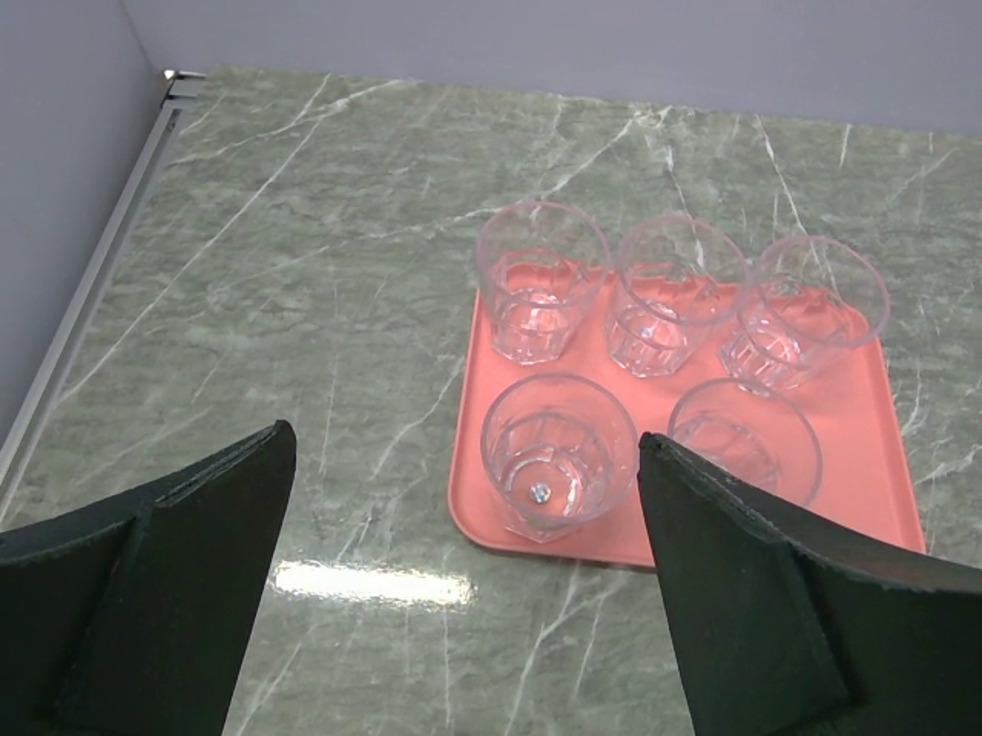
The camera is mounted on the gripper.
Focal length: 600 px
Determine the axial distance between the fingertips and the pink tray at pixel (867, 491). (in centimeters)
~11.7 centimeters
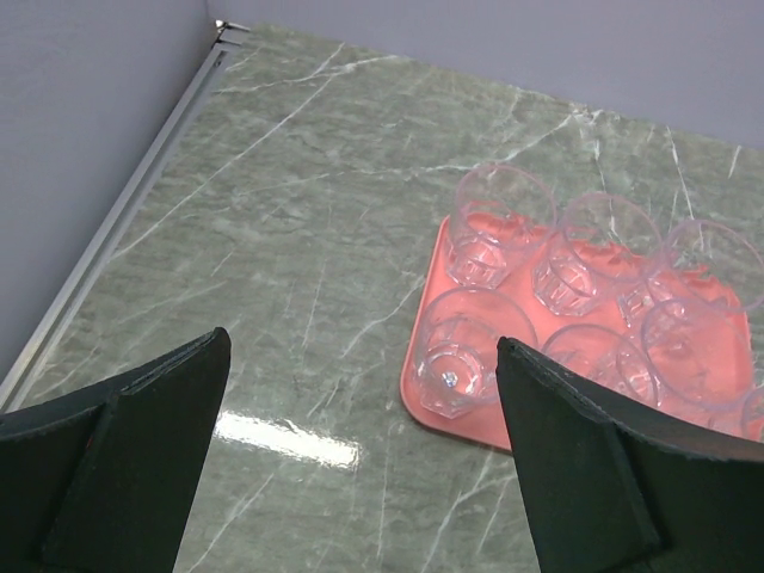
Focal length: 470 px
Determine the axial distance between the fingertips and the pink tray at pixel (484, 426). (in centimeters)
~7.5 centimeters
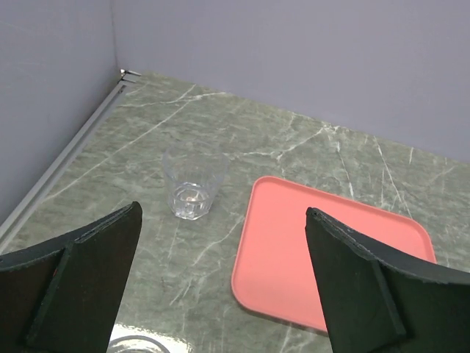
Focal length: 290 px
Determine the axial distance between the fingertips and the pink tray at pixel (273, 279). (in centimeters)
~6.1 centimeters
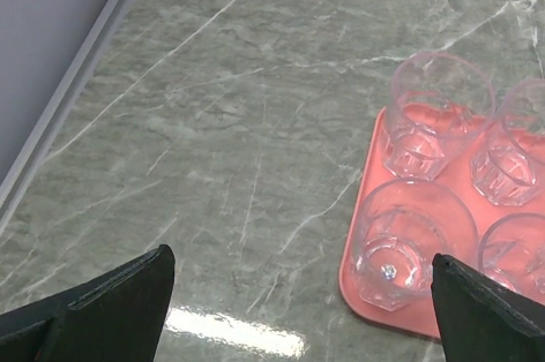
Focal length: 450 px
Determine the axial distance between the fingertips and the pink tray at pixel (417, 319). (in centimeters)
~8.3 centimeters
